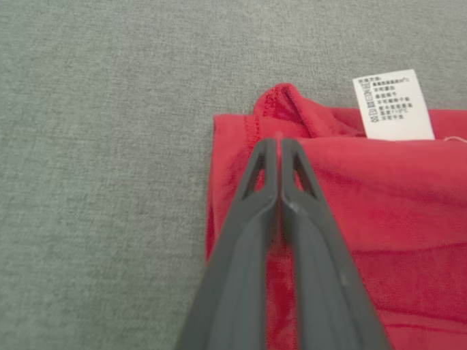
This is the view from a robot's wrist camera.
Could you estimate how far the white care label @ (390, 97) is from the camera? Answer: Around 5.4 in.
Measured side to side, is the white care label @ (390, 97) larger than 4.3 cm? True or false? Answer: False.
